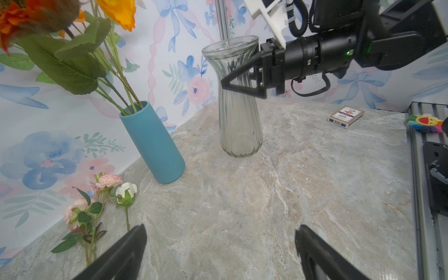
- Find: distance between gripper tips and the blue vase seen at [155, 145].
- Roughly 35cm
